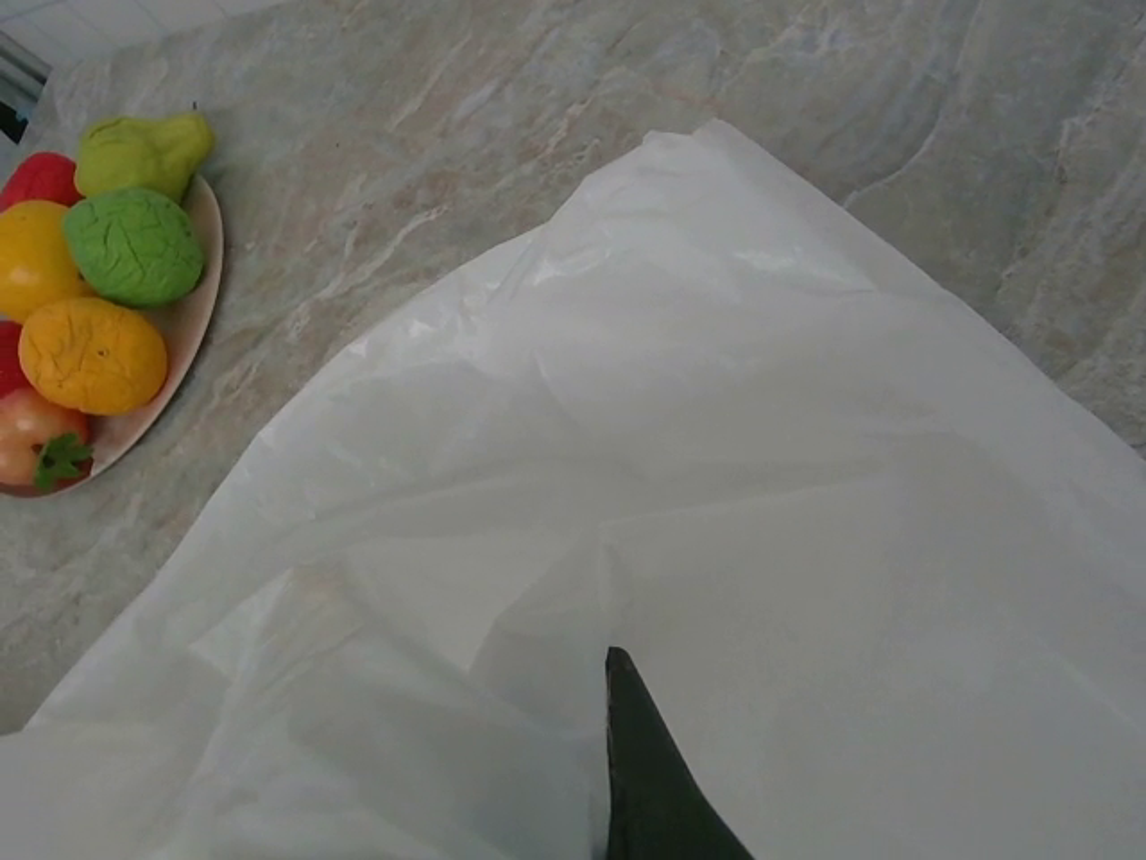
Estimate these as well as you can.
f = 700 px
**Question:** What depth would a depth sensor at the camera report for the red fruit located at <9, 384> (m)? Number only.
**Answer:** 0.429

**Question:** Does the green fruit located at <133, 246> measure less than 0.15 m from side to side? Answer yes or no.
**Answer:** yes

